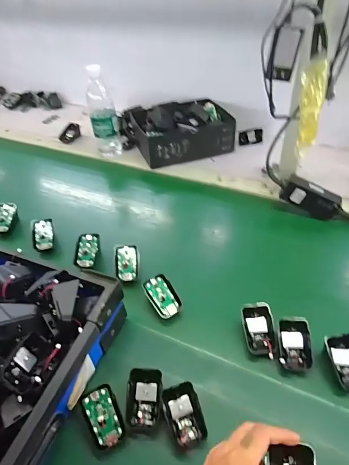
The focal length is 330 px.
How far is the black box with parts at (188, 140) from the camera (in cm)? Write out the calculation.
Opposite edges: (134, 137), (235, 130)
True size: about 27.6 cm
Size in the image = sqrt((235 - 134)^2 + (137 - 130)^2) = 101 px
Depth = focal length * true size / size in the image = 330 * 27.6 / 101 = 90.2 cm
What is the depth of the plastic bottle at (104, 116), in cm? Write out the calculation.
Opposite edges: (89, 64), (113, 156)
True size: about 24.1 cm
Size in the image = sqrt((113 - 89)^2 + (156 - 64)^2) = 95 px
Depth = focal length * true size / size in the image = 330 * 24.1 / 95 = 83.7 cm
